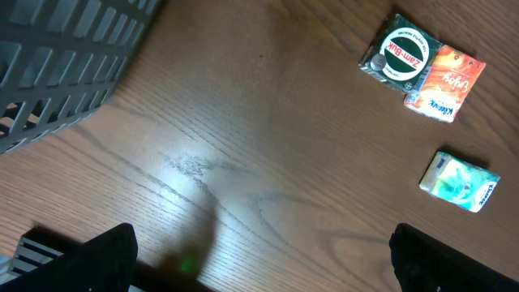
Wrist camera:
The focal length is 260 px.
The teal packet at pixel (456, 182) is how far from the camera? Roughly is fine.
318 millimetres
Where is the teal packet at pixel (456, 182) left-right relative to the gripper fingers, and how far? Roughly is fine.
right 238 millimetres
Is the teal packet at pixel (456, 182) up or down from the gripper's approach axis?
down
